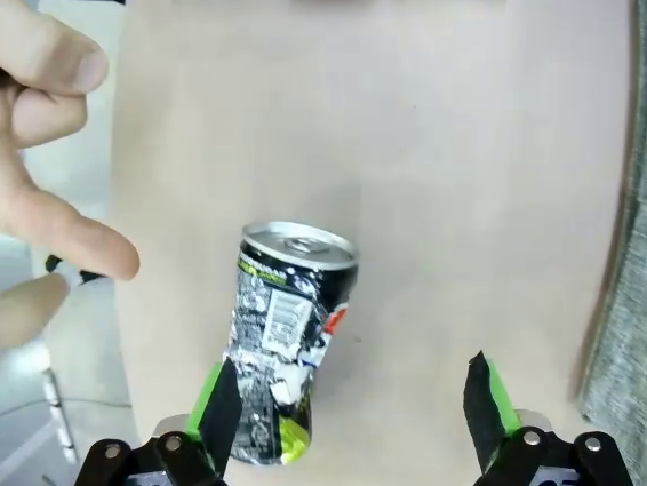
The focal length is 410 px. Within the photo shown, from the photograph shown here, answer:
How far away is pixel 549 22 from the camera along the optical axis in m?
0.160

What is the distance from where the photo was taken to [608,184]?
17.1cm

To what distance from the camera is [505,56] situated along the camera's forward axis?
168 millimetres

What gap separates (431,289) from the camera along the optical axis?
0.197 m

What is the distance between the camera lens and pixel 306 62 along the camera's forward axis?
18.3 centimetres

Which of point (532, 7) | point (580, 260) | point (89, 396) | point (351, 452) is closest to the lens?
point (532, 7)

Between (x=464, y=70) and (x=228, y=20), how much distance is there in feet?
0.384

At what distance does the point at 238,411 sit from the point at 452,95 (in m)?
0.160

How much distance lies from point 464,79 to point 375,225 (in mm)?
81

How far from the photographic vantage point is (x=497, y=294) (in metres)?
0.192

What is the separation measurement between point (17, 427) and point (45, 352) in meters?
0.387

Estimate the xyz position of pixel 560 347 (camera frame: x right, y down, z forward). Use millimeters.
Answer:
(127, 55, 192)

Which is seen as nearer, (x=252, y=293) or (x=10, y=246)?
(x=252, y=293)

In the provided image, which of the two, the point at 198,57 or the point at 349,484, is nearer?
the point at 198,57

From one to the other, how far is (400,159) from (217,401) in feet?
0.426

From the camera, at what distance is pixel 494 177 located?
0.594 ft

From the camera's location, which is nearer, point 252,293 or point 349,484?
point 252,293

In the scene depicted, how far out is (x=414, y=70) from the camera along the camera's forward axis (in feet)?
0.580

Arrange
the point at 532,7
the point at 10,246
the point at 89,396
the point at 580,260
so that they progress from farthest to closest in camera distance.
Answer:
the point at 89,396
the point at 10,246
the point at 580,260
the point at 532,7

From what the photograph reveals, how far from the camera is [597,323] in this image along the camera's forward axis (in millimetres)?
186

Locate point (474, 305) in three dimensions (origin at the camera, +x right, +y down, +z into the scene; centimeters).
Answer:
(7.5, 3.1, 19.5)

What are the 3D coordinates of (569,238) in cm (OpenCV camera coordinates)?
(12.1, -0.3, 18.0)

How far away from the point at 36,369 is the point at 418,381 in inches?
75.11
